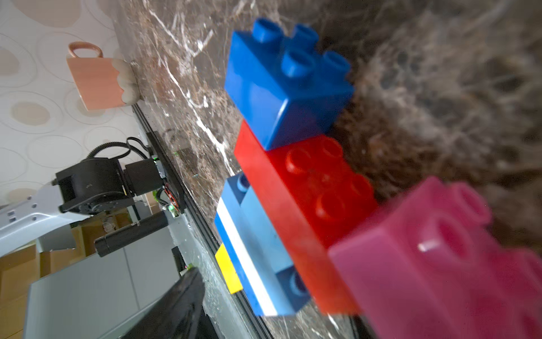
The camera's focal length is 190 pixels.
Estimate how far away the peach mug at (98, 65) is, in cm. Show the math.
Physical size ≈ 13.1 cm
Edge pixels: (90, 43), (115, 106)
Size in the image = √((115 − 90)² + (106 − 43)²) = 68 px
Depth = focal length × physical size / size in the image = 190 × 13.1 / 68 = 36.6 cm
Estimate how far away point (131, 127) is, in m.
0.62
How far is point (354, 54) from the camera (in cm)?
6.3
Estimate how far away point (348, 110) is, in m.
0.07
